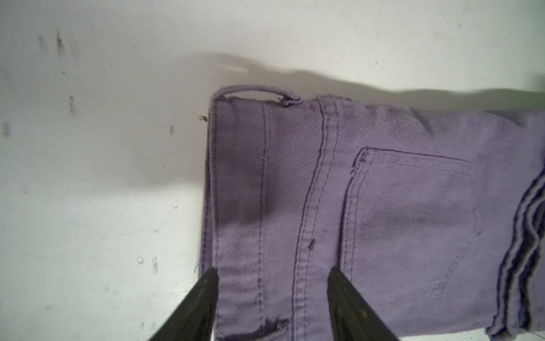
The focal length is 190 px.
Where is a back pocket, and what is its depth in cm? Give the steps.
Location: (409, 222)
Endpoints: (401, 300), (419, 154)
Size in pixels = √((419 − 401)² + (300 − 154)²) = 147 px
True size ≈ 11.3 cm
Distance from the camera = focal length × true size / size in pixels = 190 × 11.3 / 147 = 14.6 cm
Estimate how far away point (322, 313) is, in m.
0.147
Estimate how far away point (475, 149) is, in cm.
15.0
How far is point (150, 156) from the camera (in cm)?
13.7
